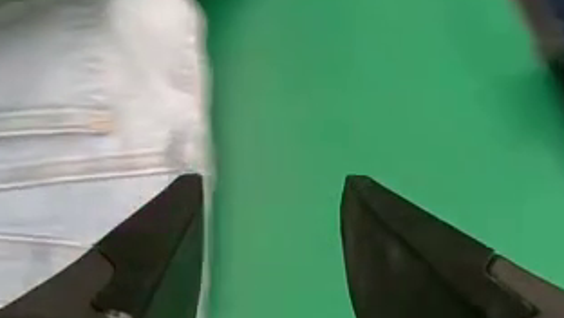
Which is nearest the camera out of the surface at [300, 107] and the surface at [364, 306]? Going with the surface at [364, 306].
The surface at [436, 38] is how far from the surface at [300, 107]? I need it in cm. I'd say 11.4 centimeters.
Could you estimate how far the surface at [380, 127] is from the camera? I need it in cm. Depth: 42.3 centimeters.
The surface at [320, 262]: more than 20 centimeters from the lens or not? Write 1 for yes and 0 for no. 1
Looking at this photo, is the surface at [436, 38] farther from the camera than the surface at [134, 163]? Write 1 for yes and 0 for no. 1
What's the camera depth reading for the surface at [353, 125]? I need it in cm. That's 42.2 centimeters.
